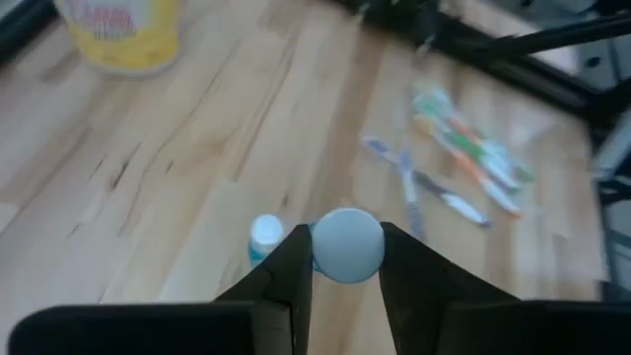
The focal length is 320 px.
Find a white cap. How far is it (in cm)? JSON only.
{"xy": [266, 232], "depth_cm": 22.0}
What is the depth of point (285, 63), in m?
0.40
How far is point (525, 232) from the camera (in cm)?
39.9
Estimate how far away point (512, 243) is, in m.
0.39
